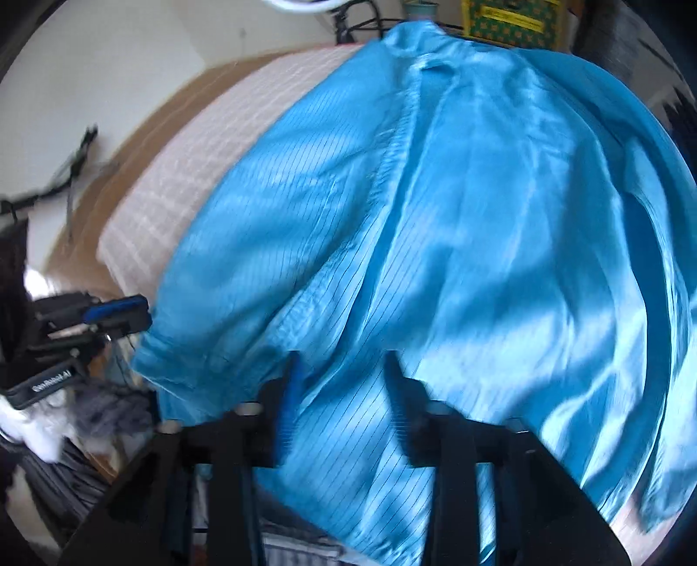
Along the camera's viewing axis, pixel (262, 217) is 19.5 centimetres out.
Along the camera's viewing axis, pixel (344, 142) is 21.2 centimetres out.
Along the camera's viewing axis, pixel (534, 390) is 11.1 centimetres out.
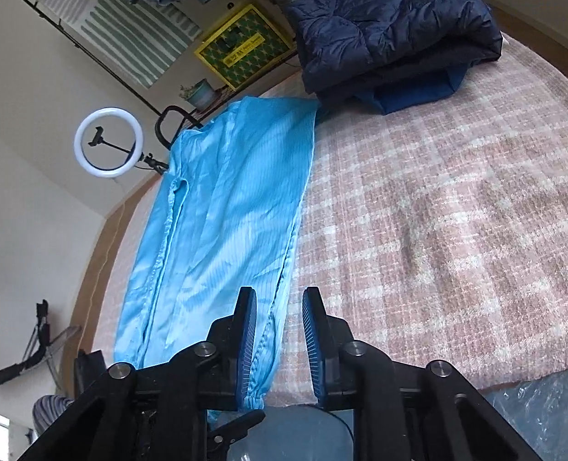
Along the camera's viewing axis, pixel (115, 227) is 225.4 centimetres out.
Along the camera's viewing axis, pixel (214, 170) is 56.6 centimetres out.
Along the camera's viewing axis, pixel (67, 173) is 211.4 centimetres out.
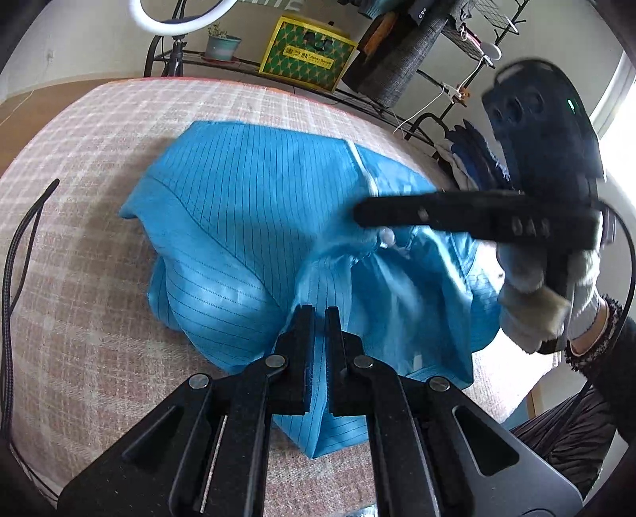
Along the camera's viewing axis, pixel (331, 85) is 85.6 centimetres out.
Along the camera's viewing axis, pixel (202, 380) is 6.4 centimetres out.
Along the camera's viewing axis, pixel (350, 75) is 90.8 centimetres out.
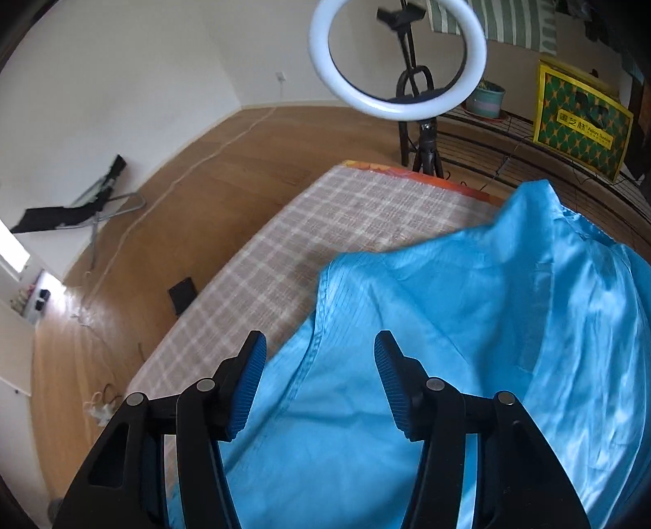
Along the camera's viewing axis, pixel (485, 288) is 24.8 centimetres out.
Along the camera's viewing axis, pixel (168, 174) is 161.9 centimetres out.
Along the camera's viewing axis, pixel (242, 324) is 30.8 centimetres out.
